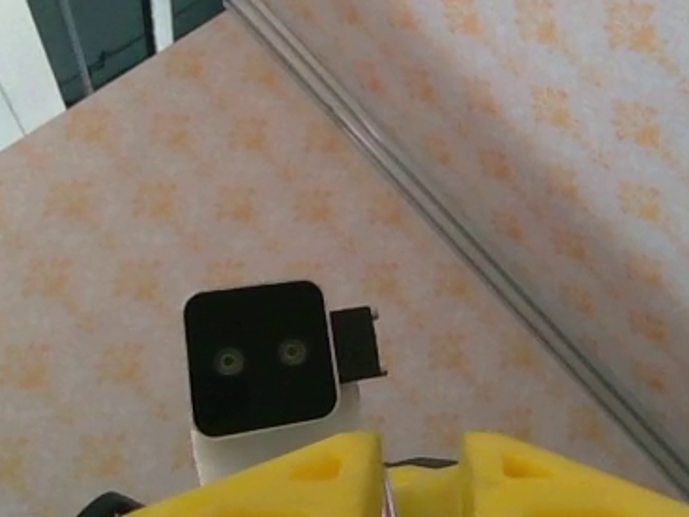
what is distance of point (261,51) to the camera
Seen from the camera, point (261,51) lies at a depth of 95.7cm.
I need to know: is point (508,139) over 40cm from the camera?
Yes
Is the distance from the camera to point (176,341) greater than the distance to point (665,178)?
Yes
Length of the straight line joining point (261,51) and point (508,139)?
The distance from point (261,51) to point (508,139) is 38.0cm.
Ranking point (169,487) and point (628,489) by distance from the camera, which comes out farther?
From the camera's viewpoint, the farther of point (169,487) and point (628,489) is point (169,487).
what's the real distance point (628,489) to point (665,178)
The 3D distance between point (628,489) and point (665,178) comes to 60.0cm.
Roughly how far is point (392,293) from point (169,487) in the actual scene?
The real-world distance between point (392,293) and point (169,487) is approximately 32.5cm.
